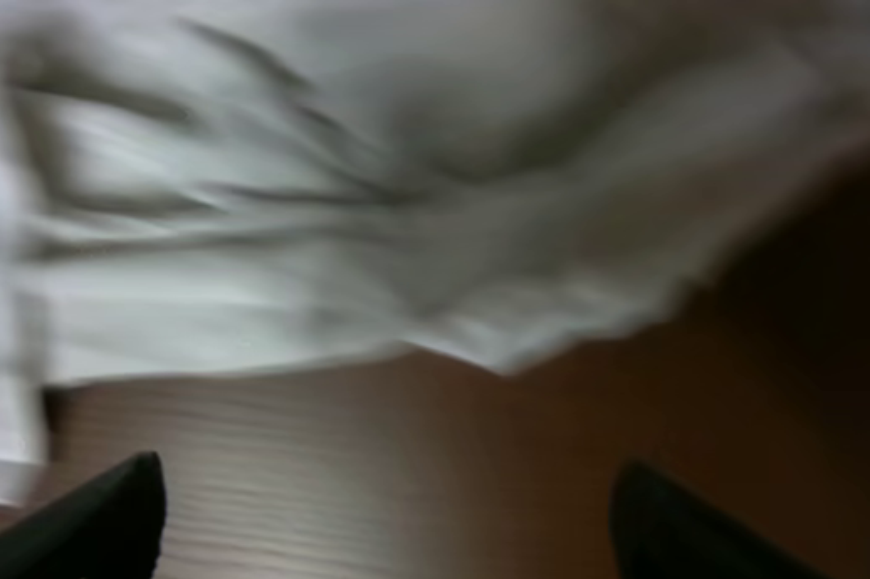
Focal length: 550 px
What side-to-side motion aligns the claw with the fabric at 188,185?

2.5 in left

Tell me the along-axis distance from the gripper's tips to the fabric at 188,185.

3.9 in

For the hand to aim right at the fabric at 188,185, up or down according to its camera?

Up

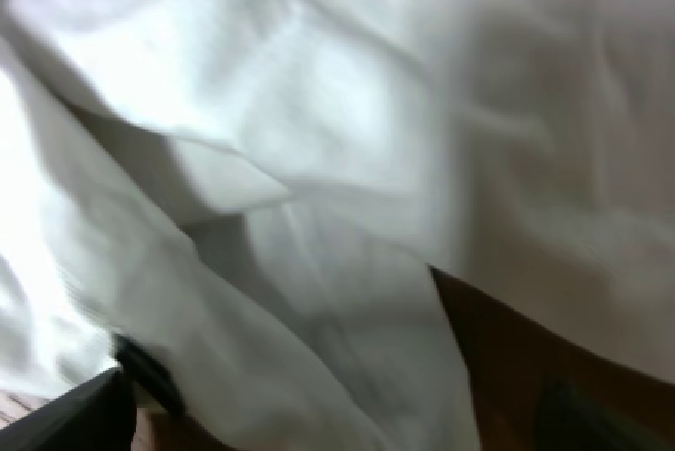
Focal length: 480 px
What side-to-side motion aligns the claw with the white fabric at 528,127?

1.7 in right

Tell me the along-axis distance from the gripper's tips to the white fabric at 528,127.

1.5 in

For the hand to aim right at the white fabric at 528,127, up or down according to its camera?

Up

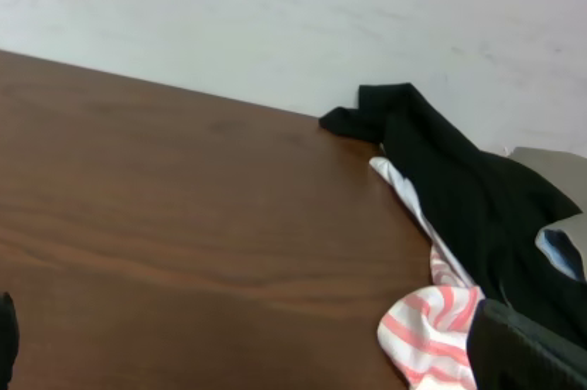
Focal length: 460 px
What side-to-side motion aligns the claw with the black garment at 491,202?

8.9 in right

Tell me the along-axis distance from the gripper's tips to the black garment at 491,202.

11.7 in

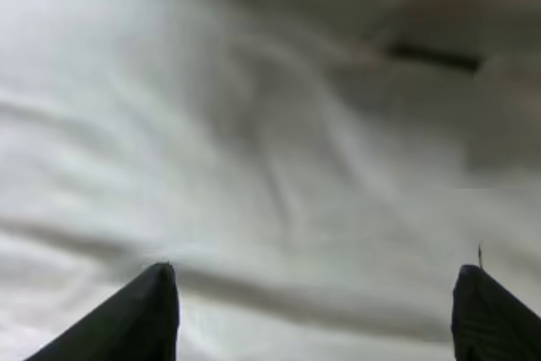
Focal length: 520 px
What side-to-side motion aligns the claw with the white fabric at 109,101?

1.9 in left

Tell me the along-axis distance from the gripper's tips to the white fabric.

1.5 in

